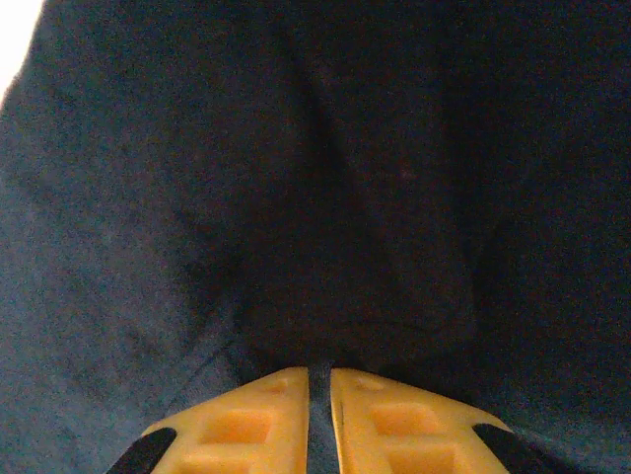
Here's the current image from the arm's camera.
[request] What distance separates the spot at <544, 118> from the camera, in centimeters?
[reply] 6.4cm
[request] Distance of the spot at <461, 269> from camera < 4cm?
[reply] no
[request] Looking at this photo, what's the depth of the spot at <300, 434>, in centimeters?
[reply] 6.4cm
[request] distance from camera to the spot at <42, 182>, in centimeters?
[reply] 10.8cm
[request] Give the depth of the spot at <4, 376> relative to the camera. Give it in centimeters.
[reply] 12.8cm
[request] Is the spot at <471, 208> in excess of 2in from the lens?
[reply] yes
